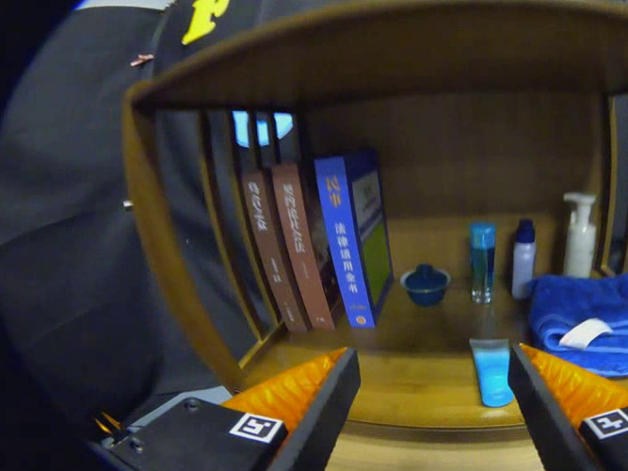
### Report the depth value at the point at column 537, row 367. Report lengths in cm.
9.2 centimeters, roughly.

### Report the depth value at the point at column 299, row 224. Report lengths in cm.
39.6 centimeters, roughly.

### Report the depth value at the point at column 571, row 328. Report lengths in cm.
21.0 centimeters, roughly.

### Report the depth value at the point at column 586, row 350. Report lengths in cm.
18.8 centimeters, roughly.

